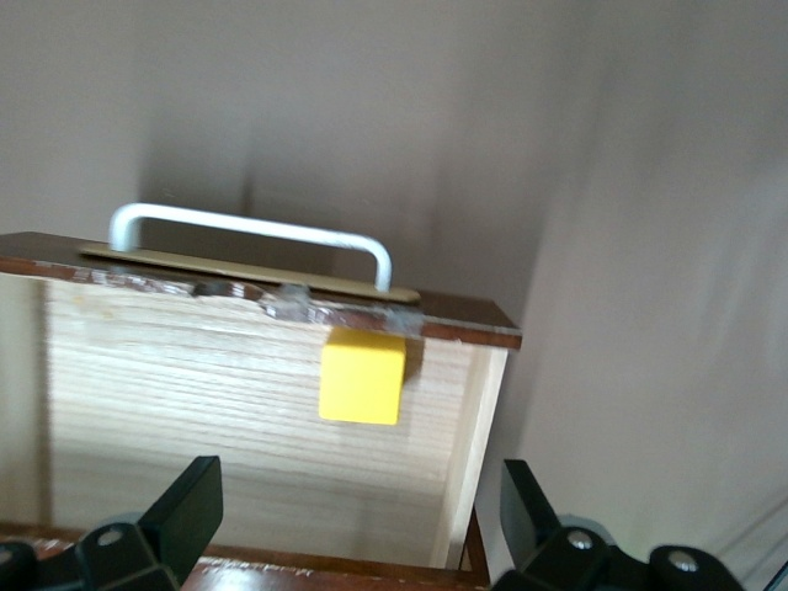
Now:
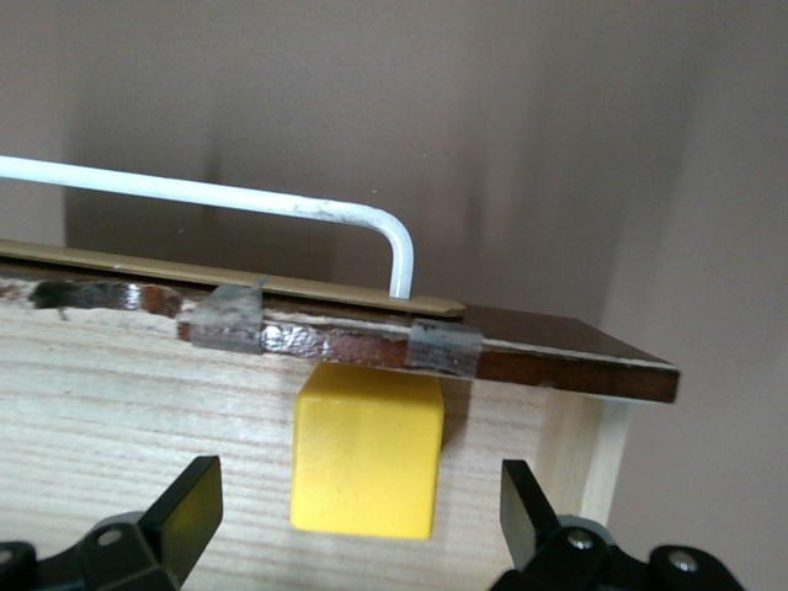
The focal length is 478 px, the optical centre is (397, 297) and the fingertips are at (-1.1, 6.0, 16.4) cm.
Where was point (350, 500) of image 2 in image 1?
[351, 408]
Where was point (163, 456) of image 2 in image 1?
[233, 382]
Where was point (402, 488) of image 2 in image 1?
[382, 396]
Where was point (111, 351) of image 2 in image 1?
[201, 317]
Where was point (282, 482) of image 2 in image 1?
[307, 398]
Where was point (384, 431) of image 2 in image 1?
[372, 368]
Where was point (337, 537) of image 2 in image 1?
[342, 431]
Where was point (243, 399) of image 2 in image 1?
[284, 347]
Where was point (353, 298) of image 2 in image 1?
[356, 291]
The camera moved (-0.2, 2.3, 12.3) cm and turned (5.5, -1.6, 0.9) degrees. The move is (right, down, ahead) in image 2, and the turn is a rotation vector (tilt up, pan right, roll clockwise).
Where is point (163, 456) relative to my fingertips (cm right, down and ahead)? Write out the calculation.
Same point in image 1: (233, 382)
Lens distortion: small
Without the rotation = (233, 382) rotated by (-5.5, 1.6, -0.9) degrees = (246, 432)
Shift in x = 246 - 163 = 83 px
Pixels from centre = 246 - 397 = -151 px
Depth = (focal length * move right - pixels from centre * move ahead) / shift = (478 * (-0.2) - (-151) * 12.3) / 83 = (-95.6 - (-1857.3)) / 83 = 1761.7 / 83 = 21.2 cm
Right of the camera = (x - centre x) * depth / focal length = (163 - 397) * 21.2 / 478 = -10.4 cm
Down from the camera = (y - centre y) * depth / focal length = (456 - 297) * 21.2 / 478 = 7.1 cm
Offset = (right, down, depth) - fingertips = (-10.4, 7.1, 21.2) - (-1.1, 6.0, 16.4) = (-9.3, 1.1, 4.8) cm
Between the fingers? no
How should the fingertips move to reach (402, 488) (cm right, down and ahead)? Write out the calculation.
Same point in image 1: (382, 396)
Lens distortion: small
Without the rotation = (382, 396) rotated by (-5.5, 1.6, -0.9) degrees = (397, 445)
Shift in y = 445 - 488 = -43 px
Pixels from centre = 445 - 297 = 148 px
Depth = (focal length * move down - pixels from centre * move ahead) / shift = (478 * 2.3 - 148 * 12.3) / (-43) = (1099.4 - 1820.4) / (-43) = -721 / (-43) = 16.8 cm
Right of the camera = (x - centre x) * depth / focal length = (402 - 397) * 16.8 / 478 = 0.2 cm
Down from the camera = (y - centre y) * depth / focal length = (488 - 297) * 16.8 / 478 = 6.7 cm
Offset = (right, down, depth) - fingertips = (0.2, 6.7, 16.8) - (-1.1, 6.0, 16.4) = (1.3, 0.7, 0.4) cm
Between the fingers? yes
